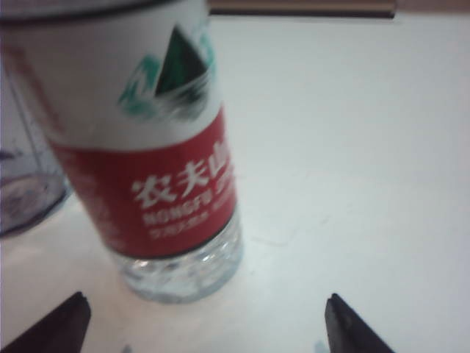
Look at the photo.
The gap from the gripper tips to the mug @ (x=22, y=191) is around 15.1 centimeters.
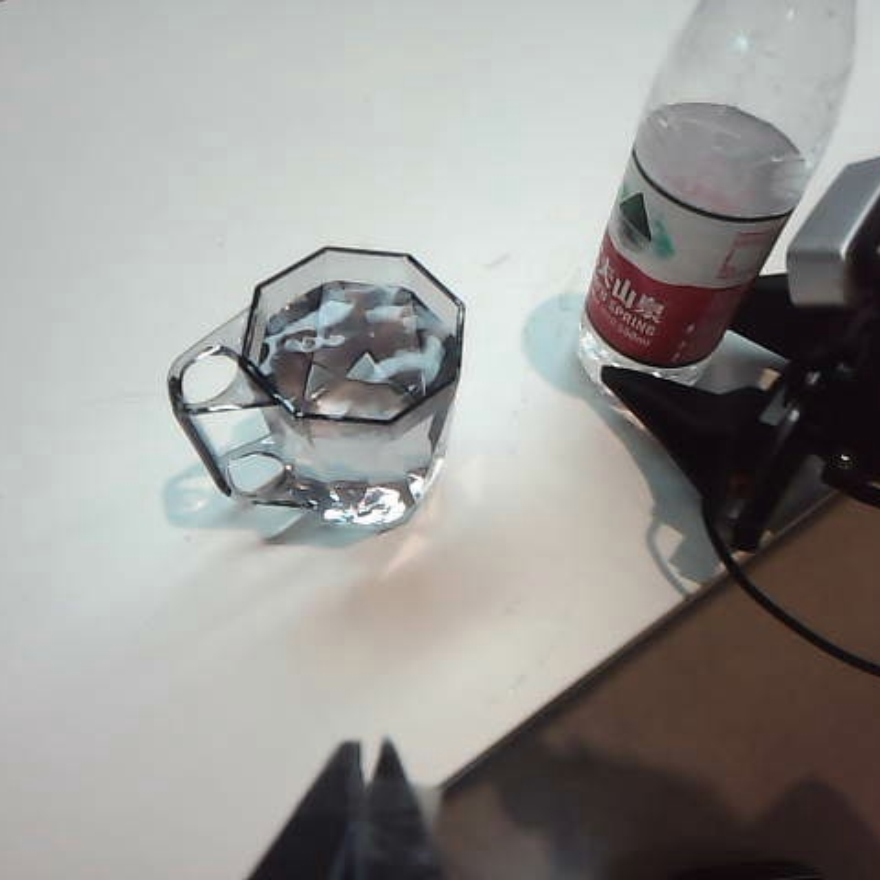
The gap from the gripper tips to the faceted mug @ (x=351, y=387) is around 22.2 centimeters.
